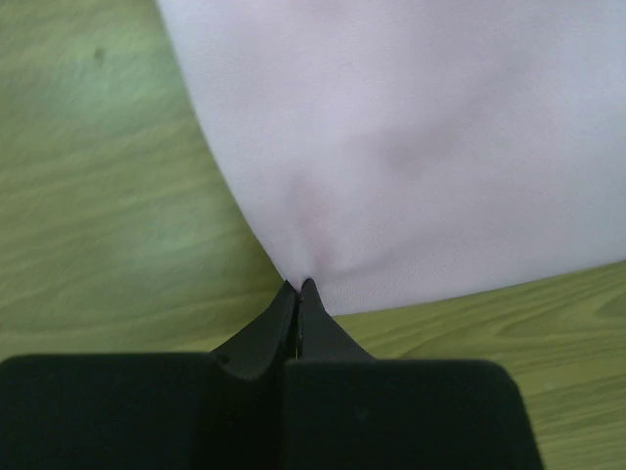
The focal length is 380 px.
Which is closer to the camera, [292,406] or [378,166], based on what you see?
[292,406]

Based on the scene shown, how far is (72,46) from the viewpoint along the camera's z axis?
11.4 centimetres

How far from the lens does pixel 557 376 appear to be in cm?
18.6

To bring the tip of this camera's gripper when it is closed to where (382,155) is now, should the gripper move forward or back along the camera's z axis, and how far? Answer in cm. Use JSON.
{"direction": "back", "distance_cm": 2.1}

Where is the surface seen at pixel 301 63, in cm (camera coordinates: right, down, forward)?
(-0.4, -5.3, 11.5)

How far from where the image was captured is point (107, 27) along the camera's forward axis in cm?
11.3

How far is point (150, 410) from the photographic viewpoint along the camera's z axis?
0.102 ft

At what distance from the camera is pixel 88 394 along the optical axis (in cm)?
3.2

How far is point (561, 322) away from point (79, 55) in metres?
0.213

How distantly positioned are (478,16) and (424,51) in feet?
0.059

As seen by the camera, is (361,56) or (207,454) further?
(361,56)

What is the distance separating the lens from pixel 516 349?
0.176m

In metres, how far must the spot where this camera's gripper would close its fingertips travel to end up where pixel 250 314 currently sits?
0.026

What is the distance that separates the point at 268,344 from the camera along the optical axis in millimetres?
84

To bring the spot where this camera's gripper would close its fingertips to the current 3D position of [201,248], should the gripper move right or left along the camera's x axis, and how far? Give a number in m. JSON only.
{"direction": "left", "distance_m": 0.037}

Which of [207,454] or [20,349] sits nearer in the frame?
[207,454]

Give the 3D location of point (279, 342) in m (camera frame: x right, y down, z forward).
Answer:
(-0.008, 0.023, 0.086)

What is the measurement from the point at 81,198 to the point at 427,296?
0.136m

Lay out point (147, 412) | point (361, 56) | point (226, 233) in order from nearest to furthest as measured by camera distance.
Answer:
1. point (147, 412)
2. point (361, 56)
3. point (226, 233)

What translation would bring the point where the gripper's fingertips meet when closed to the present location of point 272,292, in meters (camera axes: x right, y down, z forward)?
(-0.011, 0.003, 0.006)

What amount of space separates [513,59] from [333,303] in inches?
4.08

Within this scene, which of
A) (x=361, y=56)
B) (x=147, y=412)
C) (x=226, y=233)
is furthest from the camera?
(x=226, y=233)

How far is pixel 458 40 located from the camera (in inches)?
4.50

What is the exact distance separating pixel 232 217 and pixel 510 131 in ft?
0.330

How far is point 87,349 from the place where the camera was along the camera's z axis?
0.162 m

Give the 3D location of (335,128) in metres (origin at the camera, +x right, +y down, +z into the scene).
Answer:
(0.007, -0.036, 0.123)
